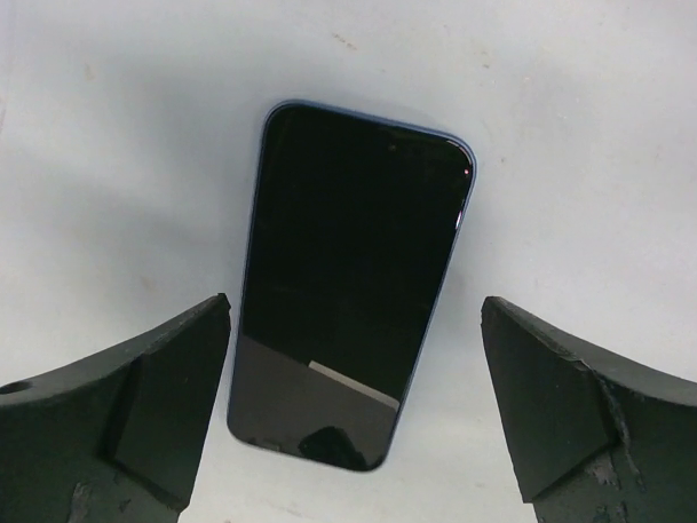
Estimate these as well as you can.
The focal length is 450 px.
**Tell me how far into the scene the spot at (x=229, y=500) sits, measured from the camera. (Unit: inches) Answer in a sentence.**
Looking through the camera, the spot at (x=229, y=500) is about 8.8 inches away.

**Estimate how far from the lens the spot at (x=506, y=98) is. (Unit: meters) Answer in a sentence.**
Along the camera's viewing axis, the spot at (x=506, y=98) is 0.147 meters out.

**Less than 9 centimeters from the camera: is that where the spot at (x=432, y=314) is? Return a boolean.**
False

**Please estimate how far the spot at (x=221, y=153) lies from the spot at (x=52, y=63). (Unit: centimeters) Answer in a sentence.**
The distance of the spot at (x=221, y=153) from the spot at (x=52, y=63) is about 6.7 centimeters.

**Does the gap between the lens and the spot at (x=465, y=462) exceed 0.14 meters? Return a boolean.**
True

